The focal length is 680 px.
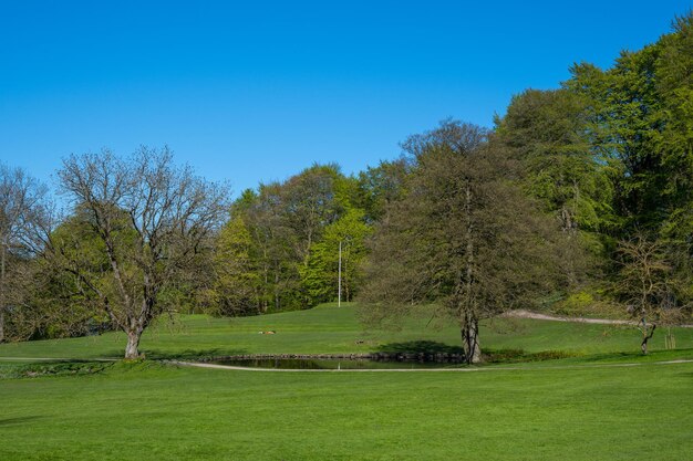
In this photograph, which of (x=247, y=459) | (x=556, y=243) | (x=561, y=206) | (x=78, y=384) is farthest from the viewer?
(x=561, y=206)

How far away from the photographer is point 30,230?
32031 millimetres

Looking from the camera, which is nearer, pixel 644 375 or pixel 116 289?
pixel 644 375

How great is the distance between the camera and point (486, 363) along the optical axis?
3519cm

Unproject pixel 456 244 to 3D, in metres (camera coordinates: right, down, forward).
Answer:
(5.43, 0.71, 33.72)

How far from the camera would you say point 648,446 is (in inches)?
435

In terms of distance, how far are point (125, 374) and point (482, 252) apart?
58.7 feet

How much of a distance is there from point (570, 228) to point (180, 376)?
36436mm

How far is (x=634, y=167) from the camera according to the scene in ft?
183

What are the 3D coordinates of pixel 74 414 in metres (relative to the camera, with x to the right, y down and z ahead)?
(-6.84, 4.62, 17.22)

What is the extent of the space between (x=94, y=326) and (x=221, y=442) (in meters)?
31.1

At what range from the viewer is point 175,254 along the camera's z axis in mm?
33500

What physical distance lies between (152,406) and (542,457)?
37.6ft

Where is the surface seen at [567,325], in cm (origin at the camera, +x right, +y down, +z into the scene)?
(1495, 645, 4634)

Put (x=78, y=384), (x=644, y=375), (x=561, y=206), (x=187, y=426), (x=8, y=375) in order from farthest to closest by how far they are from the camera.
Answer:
(x=561, y=206) > (x=8, y=375) > (x=78, y=384) > (x=644, y=375) > (x=187, y=426)

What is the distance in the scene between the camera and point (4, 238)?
37.1 m

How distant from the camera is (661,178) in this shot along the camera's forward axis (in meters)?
50.9

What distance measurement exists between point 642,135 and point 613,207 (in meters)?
6.67

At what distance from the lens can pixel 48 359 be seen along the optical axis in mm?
38875

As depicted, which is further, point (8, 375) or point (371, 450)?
point (8, 375)

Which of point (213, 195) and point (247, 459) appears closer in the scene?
point (247, 459)

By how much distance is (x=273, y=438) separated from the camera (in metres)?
12.5

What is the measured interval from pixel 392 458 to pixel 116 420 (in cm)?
740
